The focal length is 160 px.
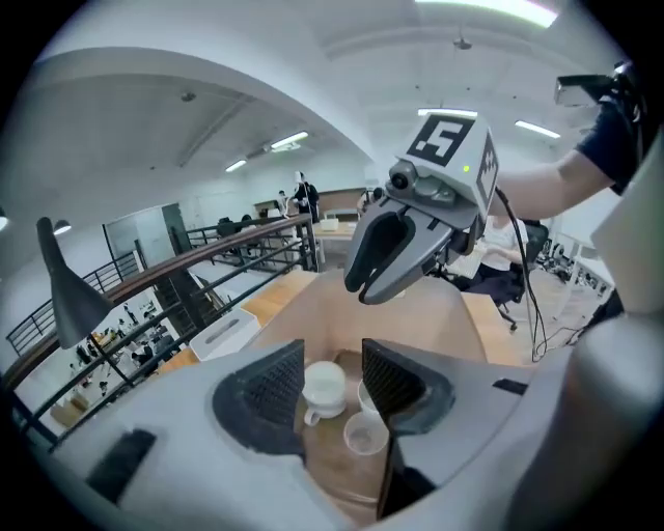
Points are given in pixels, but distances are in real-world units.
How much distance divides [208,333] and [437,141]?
65.7 cm

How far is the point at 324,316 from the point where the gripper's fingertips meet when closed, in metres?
0.238

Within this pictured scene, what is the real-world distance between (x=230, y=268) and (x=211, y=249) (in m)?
2.564

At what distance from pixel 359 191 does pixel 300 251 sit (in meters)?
3.827

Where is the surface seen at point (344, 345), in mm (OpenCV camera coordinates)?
(40, 219, 393)

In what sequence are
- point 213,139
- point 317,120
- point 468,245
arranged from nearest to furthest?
1. point 468,245
2. point 317,120
3. point 213,139

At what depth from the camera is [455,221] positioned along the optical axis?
10.3cm

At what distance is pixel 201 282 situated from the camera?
4.115 m

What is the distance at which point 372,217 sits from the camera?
16.9cm

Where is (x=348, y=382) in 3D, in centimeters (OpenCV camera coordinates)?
(4.2, 27.9, 31.8)

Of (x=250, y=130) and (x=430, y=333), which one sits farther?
(x=250, y=130)

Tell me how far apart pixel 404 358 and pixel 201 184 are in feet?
23.473

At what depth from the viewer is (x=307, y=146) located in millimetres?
4174

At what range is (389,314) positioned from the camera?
310 millimetres

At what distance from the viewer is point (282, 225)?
1.279 m

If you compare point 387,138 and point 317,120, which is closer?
point 317,120

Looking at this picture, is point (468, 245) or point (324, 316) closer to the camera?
point (468, 245)

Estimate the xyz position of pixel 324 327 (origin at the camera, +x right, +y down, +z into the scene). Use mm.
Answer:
(-14, 144, 346)

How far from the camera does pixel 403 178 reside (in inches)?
5.15

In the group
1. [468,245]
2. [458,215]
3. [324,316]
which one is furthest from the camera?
[324,316]

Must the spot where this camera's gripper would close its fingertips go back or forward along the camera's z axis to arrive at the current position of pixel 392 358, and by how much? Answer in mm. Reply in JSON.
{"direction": "back", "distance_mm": 41}

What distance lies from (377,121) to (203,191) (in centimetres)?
623.9

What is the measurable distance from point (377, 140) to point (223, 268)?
5231mm

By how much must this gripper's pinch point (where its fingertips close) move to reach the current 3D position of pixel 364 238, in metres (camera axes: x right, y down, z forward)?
(0.030, -0.083, 0.058)

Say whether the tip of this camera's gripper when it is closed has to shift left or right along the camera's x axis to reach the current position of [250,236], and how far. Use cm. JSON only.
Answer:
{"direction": "left", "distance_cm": 55.7}

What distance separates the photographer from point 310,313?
29.5 cm

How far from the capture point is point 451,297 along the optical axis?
0.728ft
